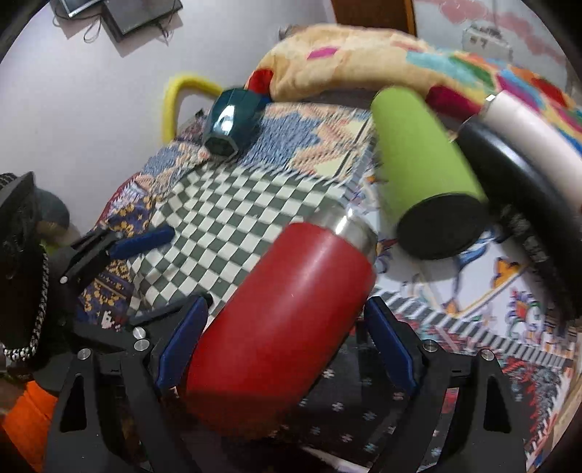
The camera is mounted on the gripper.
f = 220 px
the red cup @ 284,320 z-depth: 93 mm
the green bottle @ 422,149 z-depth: 111 mm
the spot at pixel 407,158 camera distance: 118 mm
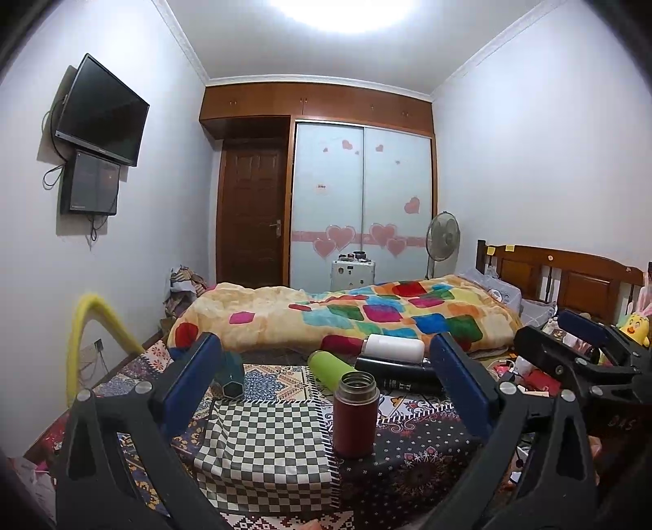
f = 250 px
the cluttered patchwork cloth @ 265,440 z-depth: 300 mm
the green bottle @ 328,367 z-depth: 460 mm
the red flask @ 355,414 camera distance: 262 mm
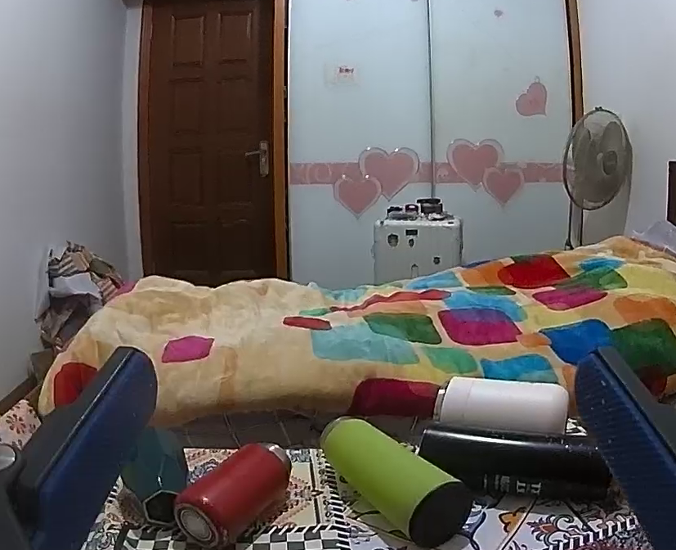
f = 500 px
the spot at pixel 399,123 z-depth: 2280 mm
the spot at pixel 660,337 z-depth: 885 mm
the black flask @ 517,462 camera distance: 416 mm
